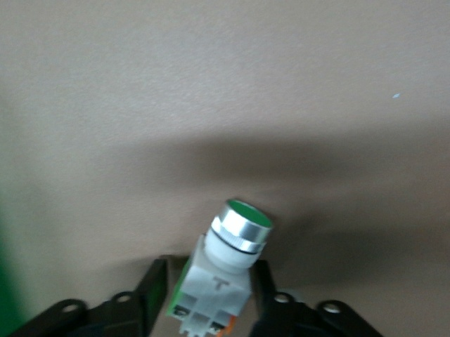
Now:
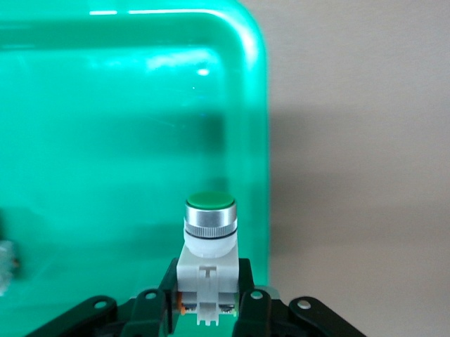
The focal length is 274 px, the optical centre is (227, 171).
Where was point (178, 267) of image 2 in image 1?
moved
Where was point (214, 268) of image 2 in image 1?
moved
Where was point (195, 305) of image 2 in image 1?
moved
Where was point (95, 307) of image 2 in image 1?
on the gripper
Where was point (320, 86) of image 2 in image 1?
[39, 152]
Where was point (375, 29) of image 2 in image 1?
[80, 75]
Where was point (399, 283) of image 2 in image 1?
out of view
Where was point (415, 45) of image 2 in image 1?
[140, 85]
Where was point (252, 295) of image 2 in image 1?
on the gripper
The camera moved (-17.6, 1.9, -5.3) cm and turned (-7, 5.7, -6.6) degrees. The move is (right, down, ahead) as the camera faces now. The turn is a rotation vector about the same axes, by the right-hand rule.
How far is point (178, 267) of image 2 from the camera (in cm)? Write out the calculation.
Match in image 1: it moved, so can't triangulate
Estimated depth ≈ 12.9 cm
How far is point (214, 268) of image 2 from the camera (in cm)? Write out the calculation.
Match in image 1: it moved, so can't triangulate
Estimated depth ≈ 12.9 cm
